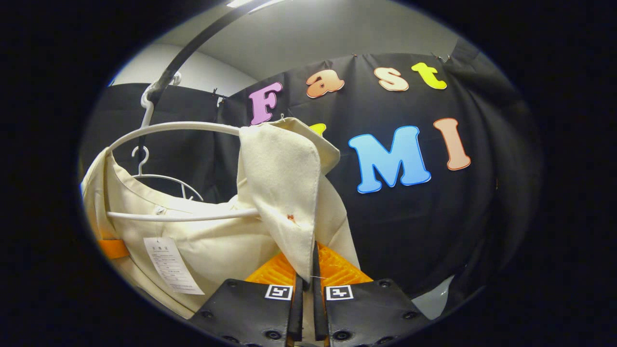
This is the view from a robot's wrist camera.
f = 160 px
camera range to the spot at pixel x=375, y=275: 65.9 cm.
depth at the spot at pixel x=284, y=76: 83.5 cm.
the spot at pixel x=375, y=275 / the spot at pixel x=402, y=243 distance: 27.9 cm.
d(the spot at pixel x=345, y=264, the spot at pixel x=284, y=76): 115.1 cm.
